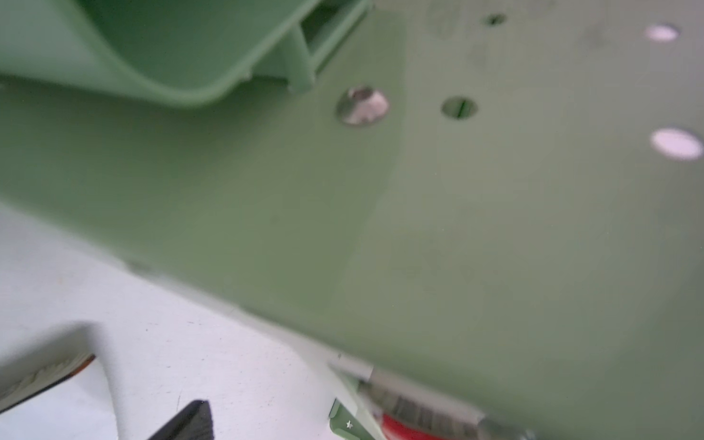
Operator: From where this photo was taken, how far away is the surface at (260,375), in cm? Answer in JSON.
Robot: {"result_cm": 27.2}
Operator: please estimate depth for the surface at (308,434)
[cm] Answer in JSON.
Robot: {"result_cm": 40.9}
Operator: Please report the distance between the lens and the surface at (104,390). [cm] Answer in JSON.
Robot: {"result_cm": 13.9}
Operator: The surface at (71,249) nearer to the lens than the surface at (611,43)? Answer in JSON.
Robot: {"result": false}
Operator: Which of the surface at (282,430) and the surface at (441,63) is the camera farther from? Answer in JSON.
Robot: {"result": "surface at (282,430)"}
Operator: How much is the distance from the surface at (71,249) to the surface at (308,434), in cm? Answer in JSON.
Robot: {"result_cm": 37.7}
